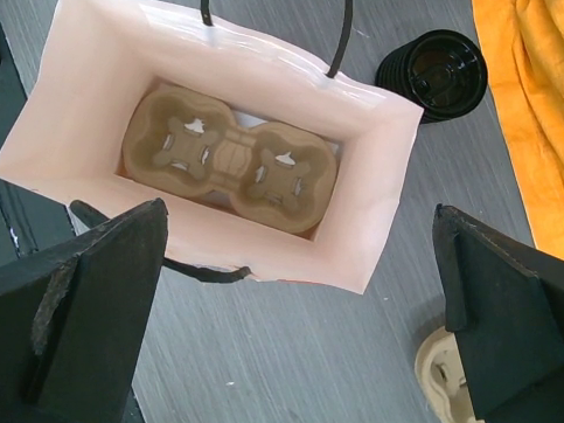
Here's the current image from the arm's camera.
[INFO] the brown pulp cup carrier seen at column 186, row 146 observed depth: 19.5 inches
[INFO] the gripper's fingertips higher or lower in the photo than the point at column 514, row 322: higher
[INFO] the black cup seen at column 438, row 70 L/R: right
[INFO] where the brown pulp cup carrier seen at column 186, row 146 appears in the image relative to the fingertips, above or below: above
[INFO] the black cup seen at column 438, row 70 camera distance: 18.2 inches
